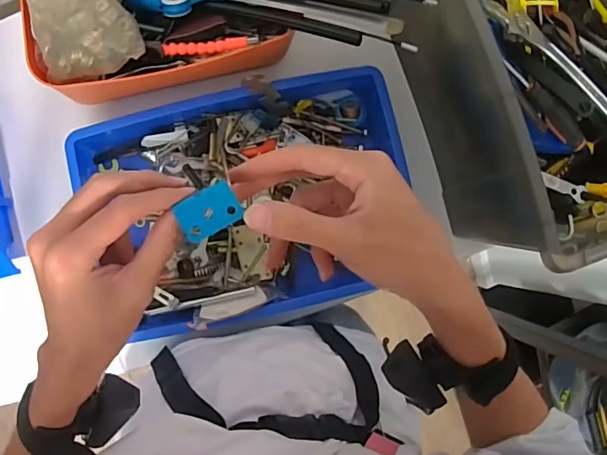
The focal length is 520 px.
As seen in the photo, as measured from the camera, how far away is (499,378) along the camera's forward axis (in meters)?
0.342

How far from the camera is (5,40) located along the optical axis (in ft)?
2.234

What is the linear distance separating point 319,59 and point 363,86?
84 millimetres

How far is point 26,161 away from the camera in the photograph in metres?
0.690

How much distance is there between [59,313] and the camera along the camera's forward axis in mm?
269

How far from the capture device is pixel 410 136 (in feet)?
2.501

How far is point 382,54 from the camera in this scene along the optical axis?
740mm

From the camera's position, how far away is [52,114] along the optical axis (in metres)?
0.704

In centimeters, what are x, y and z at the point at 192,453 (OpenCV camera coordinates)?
(-8.2, 17.5, 36.7)

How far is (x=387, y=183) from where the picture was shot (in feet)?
0.966

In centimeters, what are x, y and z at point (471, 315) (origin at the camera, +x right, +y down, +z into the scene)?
(10.8, 5.5, 31.5)

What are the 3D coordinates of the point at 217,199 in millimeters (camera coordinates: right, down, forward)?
(-49, -16, 294)

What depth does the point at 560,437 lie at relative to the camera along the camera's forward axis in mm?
361
